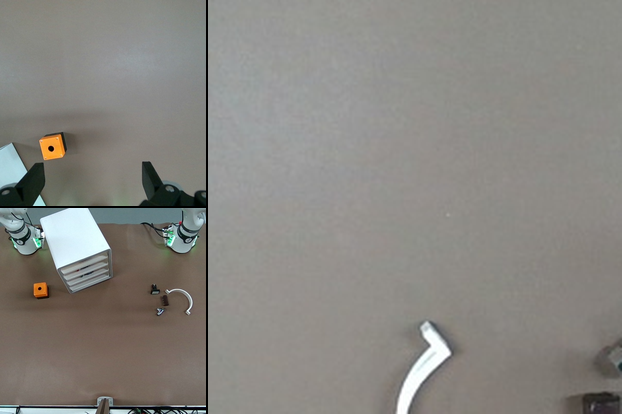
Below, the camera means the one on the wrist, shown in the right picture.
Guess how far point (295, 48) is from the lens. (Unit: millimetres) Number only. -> 599
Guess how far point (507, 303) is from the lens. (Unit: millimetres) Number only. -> 603
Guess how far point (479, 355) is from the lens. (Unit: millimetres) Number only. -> 605
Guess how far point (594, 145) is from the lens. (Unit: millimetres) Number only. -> 596
